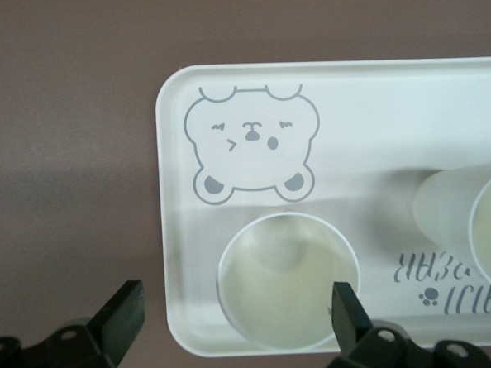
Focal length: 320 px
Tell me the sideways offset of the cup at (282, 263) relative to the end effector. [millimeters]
I'd say 29 millimeters right.
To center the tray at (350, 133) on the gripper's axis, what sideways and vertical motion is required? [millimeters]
Shift 81 millimeters right and 89 millimeters up.
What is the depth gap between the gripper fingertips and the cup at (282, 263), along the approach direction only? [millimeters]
About 88 millimeters along the axis.
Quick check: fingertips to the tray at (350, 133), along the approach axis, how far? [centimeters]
I'd say 9.1 centimeters.
